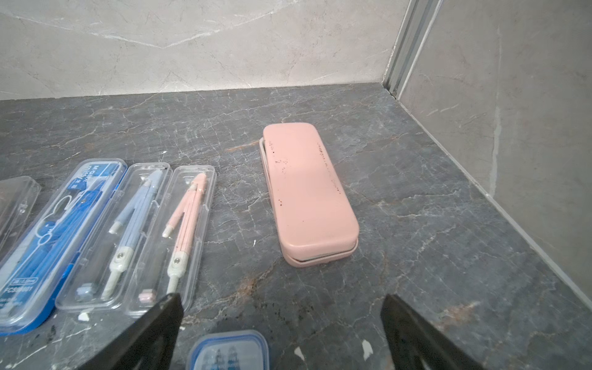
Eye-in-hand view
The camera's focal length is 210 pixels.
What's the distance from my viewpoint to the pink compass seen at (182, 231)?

0.19 m

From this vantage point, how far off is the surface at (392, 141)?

0.30 m

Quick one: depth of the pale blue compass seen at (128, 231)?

0.19 m

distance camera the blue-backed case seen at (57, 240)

0.18 m

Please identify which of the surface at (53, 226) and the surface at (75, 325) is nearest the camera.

the surface at (75, 325)

